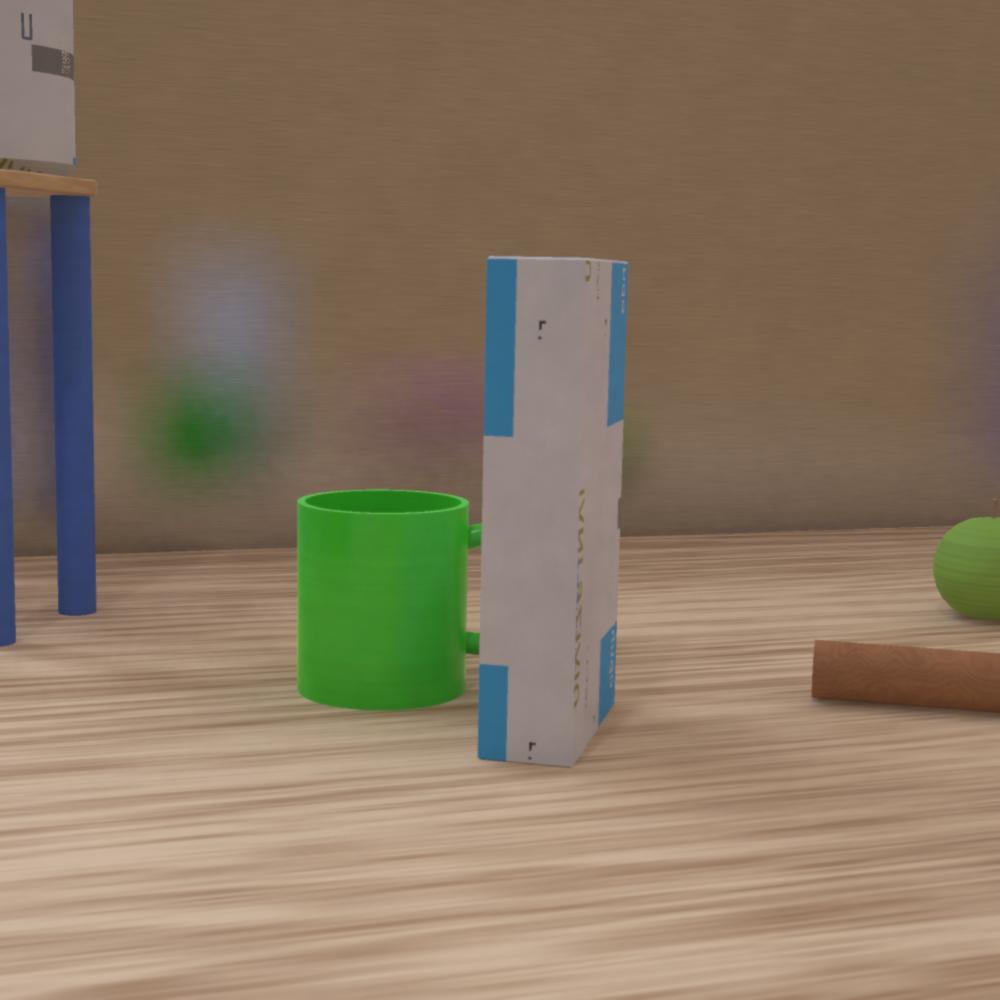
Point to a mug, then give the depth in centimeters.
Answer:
(383, 598), 63.9 centimeters

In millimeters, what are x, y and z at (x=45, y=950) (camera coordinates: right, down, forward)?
(-120, 119, 413)

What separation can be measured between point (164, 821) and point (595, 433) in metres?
0.208

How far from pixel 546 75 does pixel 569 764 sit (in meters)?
0.592

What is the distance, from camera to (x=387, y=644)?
642 mm

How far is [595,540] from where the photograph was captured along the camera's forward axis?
23.47 inches

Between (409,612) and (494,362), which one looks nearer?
(494,362)

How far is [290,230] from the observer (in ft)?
3.263

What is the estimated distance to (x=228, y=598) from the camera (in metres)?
0.861

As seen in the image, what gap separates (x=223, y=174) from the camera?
97.7 cm

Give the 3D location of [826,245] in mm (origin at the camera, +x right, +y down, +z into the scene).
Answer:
(231, -180, 1110)

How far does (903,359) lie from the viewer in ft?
3.746

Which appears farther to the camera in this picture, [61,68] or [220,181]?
[220,181]

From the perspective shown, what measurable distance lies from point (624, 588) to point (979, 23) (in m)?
0.521

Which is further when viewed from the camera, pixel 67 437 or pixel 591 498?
pixel 67 437

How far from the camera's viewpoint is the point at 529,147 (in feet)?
3.393

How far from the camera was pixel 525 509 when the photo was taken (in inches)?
22.26

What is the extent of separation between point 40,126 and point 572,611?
1.206 ft
